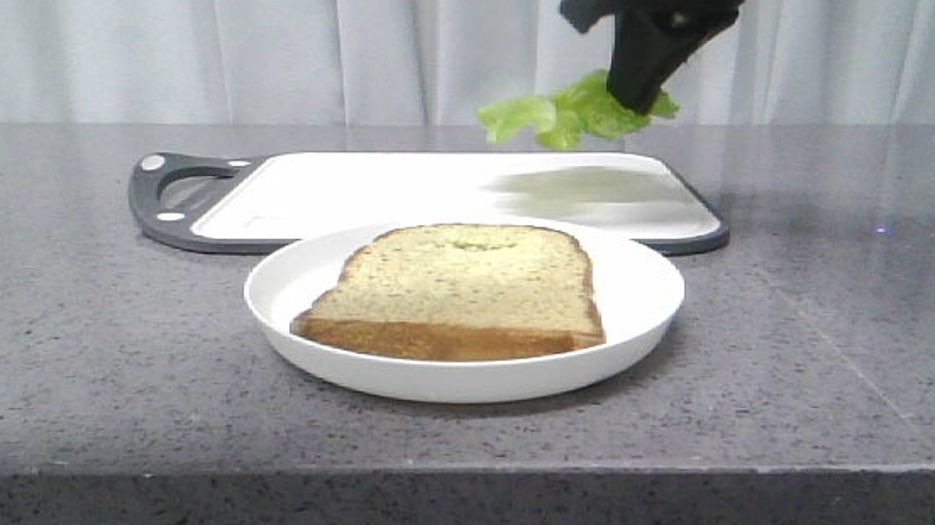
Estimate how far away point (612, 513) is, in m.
0.264
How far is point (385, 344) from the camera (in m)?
0.307
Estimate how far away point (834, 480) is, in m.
0.260
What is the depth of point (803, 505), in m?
0.263
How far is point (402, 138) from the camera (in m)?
0.847
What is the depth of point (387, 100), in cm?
83.3
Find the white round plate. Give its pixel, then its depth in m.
(639, 297), 0.377 m
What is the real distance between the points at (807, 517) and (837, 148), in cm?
72.9
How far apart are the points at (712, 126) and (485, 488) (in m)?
0.698
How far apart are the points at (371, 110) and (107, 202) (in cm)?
30.8
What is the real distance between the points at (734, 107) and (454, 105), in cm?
28.6
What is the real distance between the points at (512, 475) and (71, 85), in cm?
78.6
